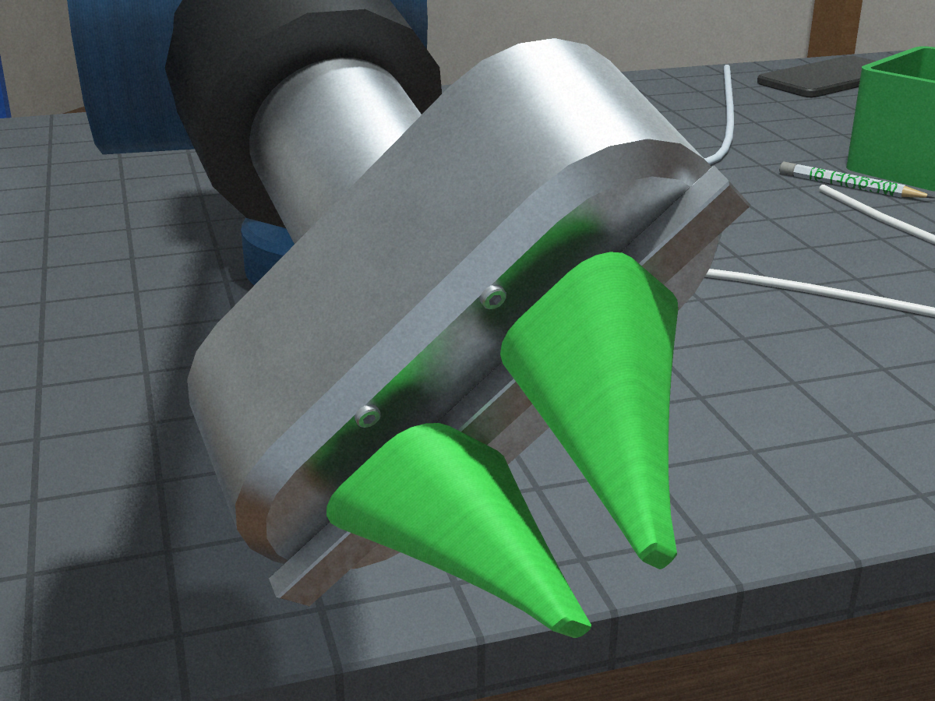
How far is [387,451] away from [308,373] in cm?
2.2

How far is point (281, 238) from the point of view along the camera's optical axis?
680mm

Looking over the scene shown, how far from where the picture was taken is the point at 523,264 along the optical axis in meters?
0.22

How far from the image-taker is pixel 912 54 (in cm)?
91.6

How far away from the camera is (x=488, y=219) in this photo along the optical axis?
217 millimetres

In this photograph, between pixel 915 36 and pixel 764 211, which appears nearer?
pixel 764 211

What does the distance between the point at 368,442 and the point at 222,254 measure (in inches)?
21.25

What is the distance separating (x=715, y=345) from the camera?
638 millimetres

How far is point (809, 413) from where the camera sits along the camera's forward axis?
0.57 meters

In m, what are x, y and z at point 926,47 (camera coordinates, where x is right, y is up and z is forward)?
(0.361, 0.238, 0.927)

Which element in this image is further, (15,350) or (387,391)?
(15,350)

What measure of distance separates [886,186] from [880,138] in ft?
0.16

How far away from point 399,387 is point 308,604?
5.8cm

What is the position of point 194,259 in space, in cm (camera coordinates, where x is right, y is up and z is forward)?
(-17.2, 5.7, 74.2)

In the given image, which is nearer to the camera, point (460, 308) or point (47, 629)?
point (460, 308)

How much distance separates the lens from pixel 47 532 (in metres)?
0.49

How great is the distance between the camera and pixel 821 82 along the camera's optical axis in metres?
1.10

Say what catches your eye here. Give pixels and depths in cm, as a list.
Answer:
- phone (817, 77): 111.7 cm
